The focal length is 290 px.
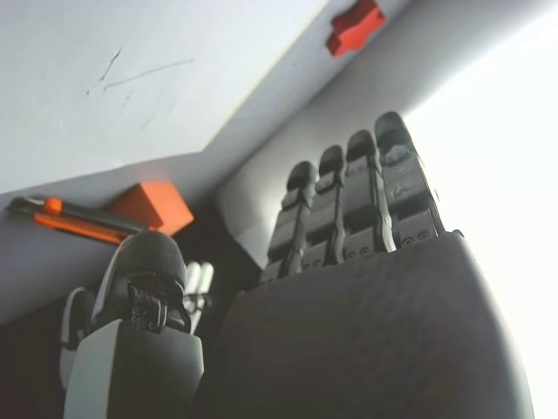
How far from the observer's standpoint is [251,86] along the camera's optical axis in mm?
276

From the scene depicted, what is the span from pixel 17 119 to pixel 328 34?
253 mm

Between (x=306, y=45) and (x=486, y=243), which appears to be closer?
(x=306, y=45)

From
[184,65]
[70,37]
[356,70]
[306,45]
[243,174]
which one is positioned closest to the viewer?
[70,37]

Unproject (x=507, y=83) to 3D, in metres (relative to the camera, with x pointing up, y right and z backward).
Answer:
(0.149, 0.224, -0.302)

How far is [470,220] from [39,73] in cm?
45.8

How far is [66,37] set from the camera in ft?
0.43

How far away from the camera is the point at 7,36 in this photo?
11.4 cm

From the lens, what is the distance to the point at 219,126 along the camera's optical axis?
0.31 m

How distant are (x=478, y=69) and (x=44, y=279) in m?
0.68

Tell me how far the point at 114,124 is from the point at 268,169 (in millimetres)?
295

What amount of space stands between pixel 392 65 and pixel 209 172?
29.0 centimetres

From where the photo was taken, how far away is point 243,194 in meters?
0.55

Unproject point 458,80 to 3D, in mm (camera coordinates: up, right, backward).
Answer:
(159, 178, -319)

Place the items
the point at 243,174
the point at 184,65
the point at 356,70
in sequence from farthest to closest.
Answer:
the point at 243,174 → the point at 356,70 → the point at 184,65

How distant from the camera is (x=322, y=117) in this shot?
41.6 cm

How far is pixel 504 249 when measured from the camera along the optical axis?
39.6 cm

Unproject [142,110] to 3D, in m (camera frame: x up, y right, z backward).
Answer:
(0.084, -0.116, -0.213)

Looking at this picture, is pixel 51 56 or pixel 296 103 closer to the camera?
pixel 51 56

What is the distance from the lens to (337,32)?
26.2 centimetres

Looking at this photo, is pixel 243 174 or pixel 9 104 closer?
pixel 9 104

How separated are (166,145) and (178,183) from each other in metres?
0.13

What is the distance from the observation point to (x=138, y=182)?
330mm
